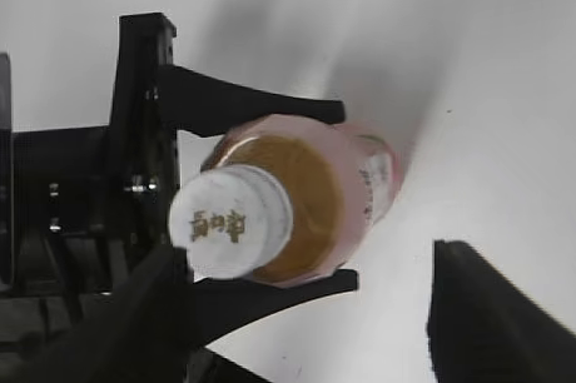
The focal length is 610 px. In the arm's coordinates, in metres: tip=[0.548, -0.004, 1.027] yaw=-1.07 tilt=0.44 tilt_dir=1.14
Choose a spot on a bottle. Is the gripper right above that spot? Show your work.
Bottle: at (292, 189)
Spot straight below the gripper: (416, 171)
Gap right in the image ~ -0.023 m
Gap up in the image ~ 0.010 m (measured in the arm's xy plane; from this camera angle, the point appears below the landing spot)
Image right, in the arm's axes = (cos(yaw), sin(yaw)) = (cos(-1.07), sin(-1.07)) = (0.480, -0.877)
Image up, in the arm's axes = (-sin(yaw), cos(yaw)) = (0.877, 0.480)
Move = gap right * image right + gap up * image up = -0.023 * (0.480, -0.877) + 0.010 * (0.877, 0.480) = (-0.002, 0.025) m
New position = tip + move = (0.548, -0.004) + (-0.002, 0.025) = (0.546, 0.021) m
Distance to move = sqrt((-0.002)**2 + 0.025**2) = 0.025 m
Lined up (within 0.02 m)? 0.025 >= 0.02, so no
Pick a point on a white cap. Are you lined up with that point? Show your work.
White cap: at (231, 215)
Spot straight below the gripper: (416, 171)
Gap right in the image ~ -0.030 m
Gap up in the image ~ 0.008 m (measured in the arm's xy plane; from this camera angle, the point appears below the landing spot)
Image right, in the arm's axes = (cos(yaw), sin(yaw)) = (cos(-1.07), sin(-1.07)) = (0.480, -0.877)
Image up, in the arm's axes = (-sin(yaw), cos(yaw)) = (0.877, 0.480)
Move = gap right * image right + gap up * image up = -0.030 * (0.480, -0.877) + 0.008 * (0.877, 0.480) = (-0.007, 0.030) m
New position = tip + move = (0.548, -0.004) + (-0.007, 0.030) = (0.541, 0.026) m
Distance to move = sqrt((-0.007)**2 + 0.030**2) = 0.031 m
Lined up (within 0.02 m)? 0.031 >= 0.02, so no
